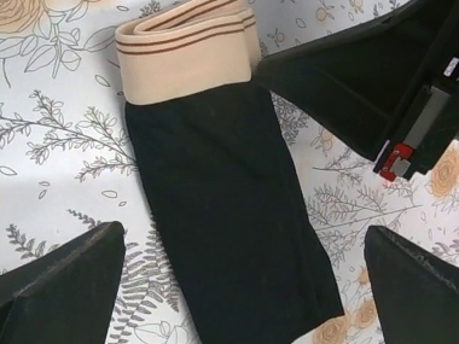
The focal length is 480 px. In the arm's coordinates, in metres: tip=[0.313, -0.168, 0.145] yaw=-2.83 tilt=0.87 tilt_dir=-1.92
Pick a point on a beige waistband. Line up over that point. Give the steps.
Beige waistband: pixel (199, 46)
Going straight down, the gripper lands at: (106, 167)
Offset right in the image ≈ 0.040 m
Offset up in the image ≈ 0.061 m
Image right, in the arm's axes = (cos(yaw), sin(yaw)) = (cos(-2.83), sin(-2.83)) = (-0.952, -0.307)
Image up, in the arm's axes = (-sin(yaw), cos(yaw)) = (0.307, -0.952)
Move = offset right × image right + offset up × image up = 0.040 × (-0.952, -0.307) + 0.061 × (0.307, -0.952) = (-0.019, -0.070) m
New position = tip + move = (0.313, -0.168) + (-0.019, -0.070) = (0.294, -0.238) m
Distance to move = √((-0.019)² + (-0.070)²) = 0.073 m
Lined up before moving (within 0.02 m)? 0.073 ≥ 0.02, so no
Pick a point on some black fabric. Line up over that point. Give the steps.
Black fabric: pixel (248, 257)
Going straight down, the gripper lands at: (106, 167)
Offset right in the image ≈ 0.080 m
Offset up in the image ≈ -0.065 m
Image right, in the arm's axes = (cos(yaw), sin(yaw)) = (cos(-2.83), sin(-2.83)) = (-0.952, -0.307)
Image up, in the arm's axes = (-sin(yaw), cos(yaw)) = (0.307, -0.952)
Move = offset right × image right + offset up × image up = 0.080 × (-0.952, -0.307) + (-0.065) × (0.307, -0.952) = (-0.096, 0.037) m
New position = tip + move = (0.313, -0.168) + (-0.096, 0.037) = (0.217, -0.131) m
Distance to move = √((-0.096)² + 0.037²) = 0.103 m
Lined up before moving (within 0.02 m)? 0.103 ≥ 0.02, so no
